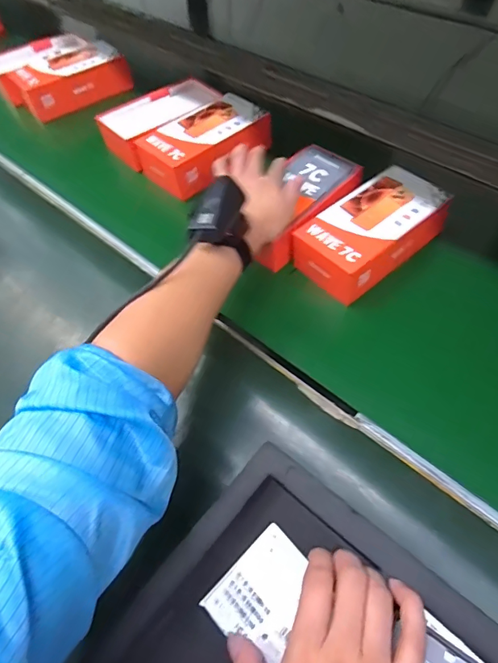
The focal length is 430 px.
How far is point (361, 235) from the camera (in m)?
0.495
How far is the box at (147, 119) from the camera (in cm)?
66.2
